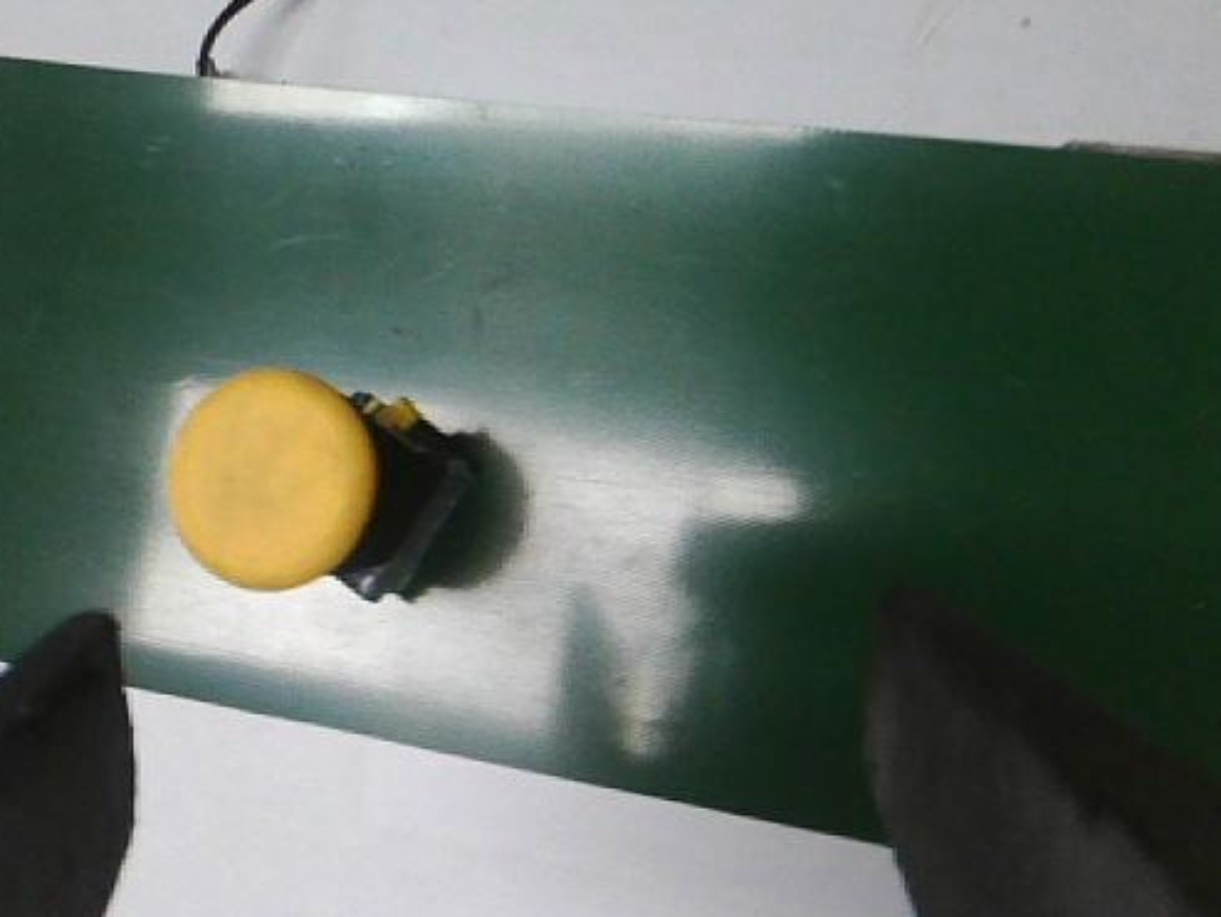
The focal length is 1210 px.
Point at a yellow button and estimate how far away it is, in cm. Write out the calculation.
Position in the image: (275, 458)
Edges: (273, 369), (273, 587)
Size in pixels = 587 - 369 = 218 px
Actual size: about 3.6 cm
Distance = focal length * actual size / size in pixels = 1210 * 3.6 / 218 = 20.0 cm
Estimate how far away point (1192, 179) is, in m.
0.249
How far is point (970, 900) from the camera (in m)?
0.095
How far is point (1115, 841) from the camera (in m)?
0.074
